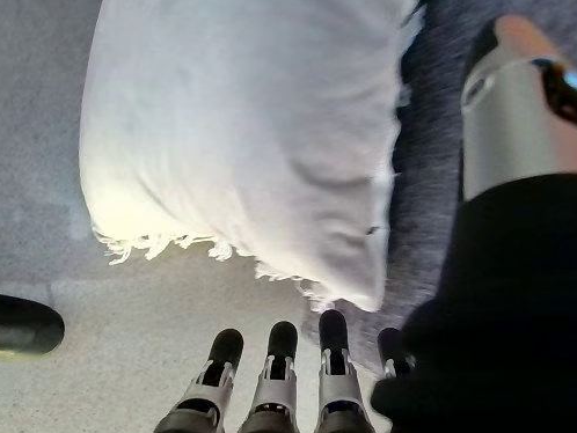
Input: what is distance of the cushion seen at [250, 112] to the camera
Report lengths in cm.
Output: 21.1 centimeters
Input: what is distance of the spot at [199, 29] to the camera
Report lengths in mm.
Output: 232 millimeters
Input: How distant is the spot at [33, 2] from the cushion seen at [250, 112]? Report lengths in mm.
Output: 368 millimeters
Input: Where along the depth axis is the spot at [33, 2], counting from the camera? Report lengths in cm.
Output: 41.6 centimeters
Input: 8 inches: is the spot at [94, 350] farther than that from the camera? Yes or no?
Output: yes
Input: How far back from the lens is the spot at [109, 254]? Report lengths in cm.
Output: 44.0 centimeters
